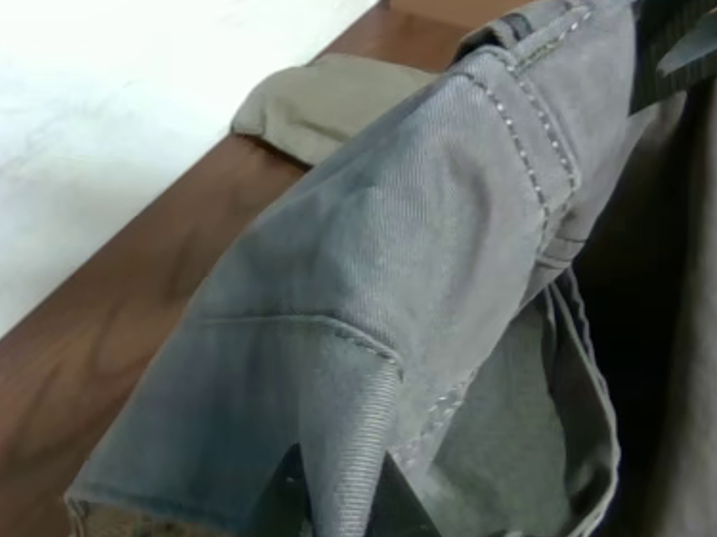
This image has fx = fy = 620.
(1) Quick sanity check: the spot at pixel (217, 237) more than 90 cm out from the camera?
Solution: nope
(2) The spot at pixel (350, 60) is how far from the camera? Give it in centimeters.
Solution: roughly 88.6 cm
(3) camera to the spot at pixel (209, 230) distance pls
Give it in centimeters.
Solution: roughly 66.4 cm
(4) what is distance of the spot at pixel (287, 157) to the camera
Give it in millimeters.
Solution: roughly 759 mm
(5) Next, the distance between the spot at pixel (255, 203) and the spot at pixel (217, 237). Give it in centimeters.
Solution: roughly 6.8 cm
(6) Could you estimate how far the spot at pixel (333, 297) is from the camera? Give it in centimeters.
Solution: roughly 9.5 cm
